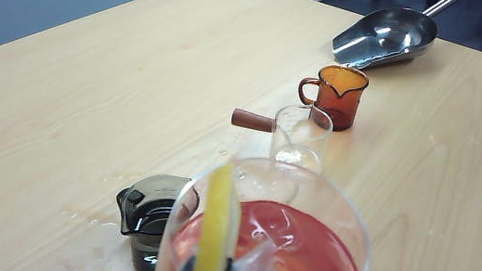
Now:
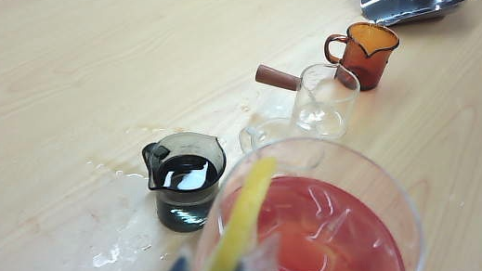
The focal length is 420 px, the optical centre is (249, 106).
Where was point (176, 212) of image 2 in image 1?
[152, 259]
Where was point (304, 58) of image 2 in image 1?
[281, 102]
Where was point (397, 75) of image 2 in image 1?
[371, 115]
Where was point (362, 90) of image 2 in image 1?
[337, 130]
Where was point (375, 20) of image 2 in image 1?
[347, 65]
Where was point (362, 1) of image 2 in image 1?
[334, 47]
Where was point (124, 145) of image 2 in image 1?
[101, 194]
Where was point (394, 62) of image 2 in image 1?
[366, 102]
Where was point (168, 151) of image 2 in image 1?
[143, 196]
